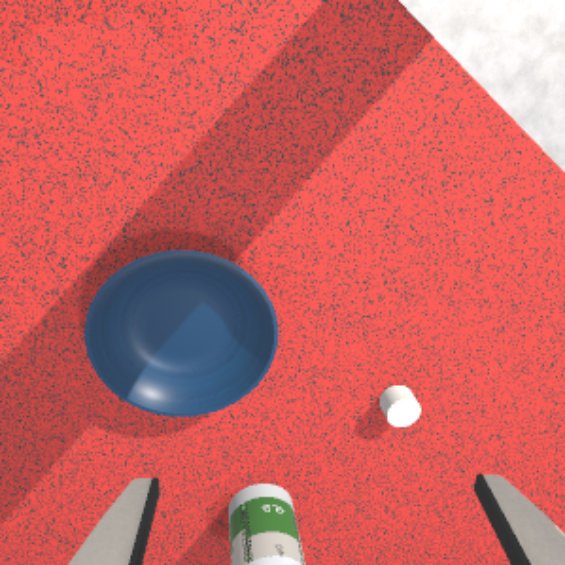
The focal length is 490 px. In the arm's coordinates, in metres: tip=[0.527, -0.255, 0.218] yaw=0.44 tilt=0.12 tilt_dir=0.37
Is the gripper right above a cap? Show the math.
Cap: pixel (399, 407)
Where the gripper would land: (236, 191)
Offset right in the picture: about 0.128 m
Offset up in the picture: about -0.179 m
Picture right, in the arm's axes = (cos(yaw), sin(yaw)) = (cos(0.44), sin(0.44)) = (0.905, 0.426)
Picture up, in the arm's axes = (-sin(yaw), cos(yaw)) = (-0.426, 0.905)
Move = offset right * picture right + offset up * picture up = 0.128 * (0.905, 0.426) + (-0.179) * (-0.426, 0.905) = (0.192, -0.107) m
Goal = tip + move = (0.527, -0.255) + (0.192, -0.107) = (0.719, -0.362) m
Length of the move = sqrt(0.192^2 + (-0.107)^2) = 0.220 m
Lined up (within 0.02 m)? 0.220 >= 0.02, so no
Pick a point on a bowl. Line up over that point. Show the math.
Bowl: pixel (182, 333)
Where the gripper would land: (236, 191)
Offset right in the picture: about -0.044 m
Offset up in the picture: about -0.106 m
Picture right, in the arm's axes = (cos(yaw), sin(yaw)) = (cos(0.44), sin(0.44)) = (0.905, 0.426)
Picture up, in the arm's axes = (-sin(yaw), cos(yaw)) = (-0.426, 0.905)
Move = offset right * picture right + offset up * picture up = -0.044 * (0.905, 0.426) + (-0.106) * (-0.426, 0.905) = (0.005, -0.115) m
Goal = tip + move = (0.527, -0.255) + (0.005, -0.115) = (0.532, -0.370) m
Length of the move = sqrt(0.005^2 + (-0.115)^2) = 0.115 m
Lined up already (within 0.02 m)? 0.115 >= 0.02, so no
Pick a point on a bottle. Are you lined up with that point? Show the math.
Bottle: pixel (267, 562)
Where the gripper would land: (236, 191)
Offset right in the picture: about 0.010 m
Offset up in the picture: about -0.270 m
Picture right, in the arm's axes = (cos(yaw), sin(yaw)) = (cos(0.44), sin(0.44)) = (0.905, 0.426)
Picture up, in the arm's axes = (-sin(yaw), cos(yaw)) = (-0.426, 0.905)
Move = offset right * picture right + offset up * picture up = 0.010 * (0.905, 0.426) + (-0.270) * (-0.426, 0.905) = (0.124, -0.240) m
Goal = tip + move = (0.527, -0.255) + (0.124, -0.240) = (0.651, -0.495) m
Length of the move = sqrt(0.124^2 + (-0.240)^2) = 0.270 m
Lined up (within 0.02 m)? 0.270 >= 0.02, so no
